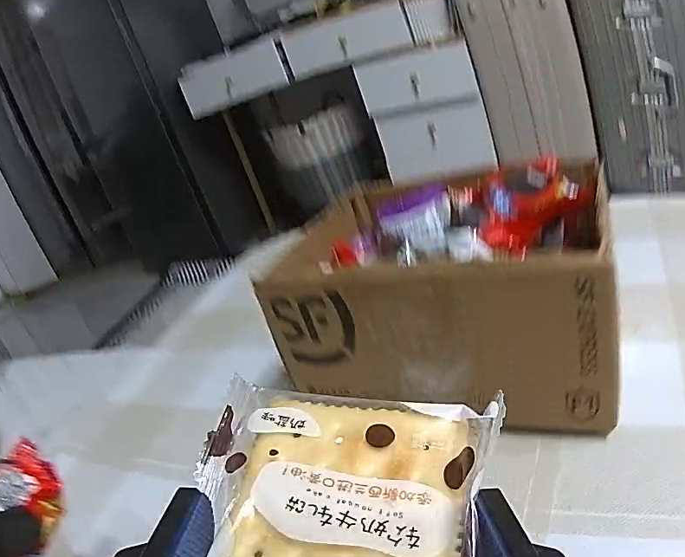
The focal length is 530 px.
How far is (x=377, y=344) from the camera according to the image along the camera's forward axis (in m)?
0.276

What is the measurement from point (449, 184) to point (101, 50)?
73.51 inches

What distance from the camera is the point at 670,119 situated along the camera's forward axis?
1185 mm

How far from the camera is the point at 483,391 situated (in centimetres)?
26.0

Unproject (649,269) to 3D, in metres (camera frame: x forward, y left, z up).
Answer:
(0.368, -0.239, 0.016)

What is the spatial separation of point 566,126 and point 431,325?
4.328ft

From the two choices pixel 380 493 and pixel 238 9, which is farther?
pixel 238 9

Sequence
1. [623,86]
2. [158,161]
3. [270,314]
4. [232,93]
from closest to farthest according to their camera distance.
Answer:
[270,314], [623,86], [232,93], [158,161]

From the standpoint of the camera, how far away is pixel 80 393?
2.340 ft

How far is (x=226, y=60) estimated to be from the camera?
5.274 feet

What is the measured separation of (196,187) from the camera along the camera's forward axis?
76.15 inches

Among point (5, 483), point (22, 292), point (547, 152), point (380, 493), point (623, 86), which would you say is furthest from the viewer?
point (22, 292)

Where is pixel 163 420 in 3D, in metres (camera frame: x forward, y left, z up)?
(0.409, 0.148, -0.113)

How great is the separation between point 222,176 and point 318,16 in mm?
752

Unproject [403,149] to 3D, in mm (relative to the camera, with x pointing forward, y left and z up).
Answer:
(1608, -184, 401)

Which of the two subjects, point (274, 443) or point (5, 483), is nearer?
point (274, 443)

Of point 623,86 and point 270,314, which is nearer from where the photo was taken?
point 270,314

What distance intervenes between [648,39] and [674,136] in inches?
10.72

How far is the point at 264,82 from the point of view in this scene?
1604 mm

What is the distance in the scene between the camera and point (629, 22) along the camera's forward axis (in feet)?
3.646

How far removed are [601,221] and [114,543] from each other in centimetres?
34.6

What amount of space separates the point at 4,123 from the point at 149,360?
241.7 cm

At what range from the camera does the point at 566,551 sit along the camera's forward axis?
0.199 m
